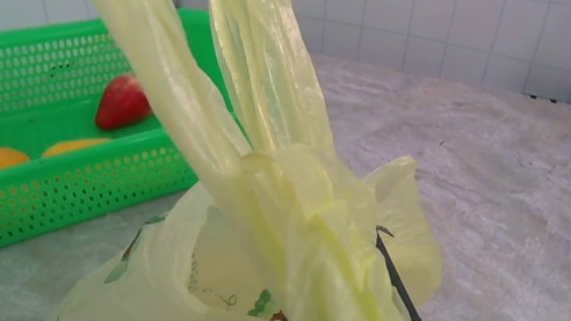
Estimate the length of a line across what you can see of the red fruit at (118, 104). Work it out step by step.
Actual size ~ 5.0 cm
Edges: (110, 84), (127, 126)
Size in the image = sqrt((127 - 110)**2 + (126 - 84)**2) = 45 px
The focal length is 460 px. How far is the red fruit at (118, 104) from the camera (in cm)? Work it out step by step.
Depth = focal length * actual size / size in the image = 460 * 5.0 / 45 = 51.1 cm
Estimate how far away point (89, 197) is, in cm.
38.5
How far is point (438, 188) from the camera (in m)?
0.48
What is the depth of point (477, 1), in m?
0.69
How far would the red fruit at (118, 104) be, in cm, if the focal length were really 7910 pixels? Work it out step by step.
Depth = focal length * actual size / size in the image = 7910 * 5.0 / 45 = 878.9 cm
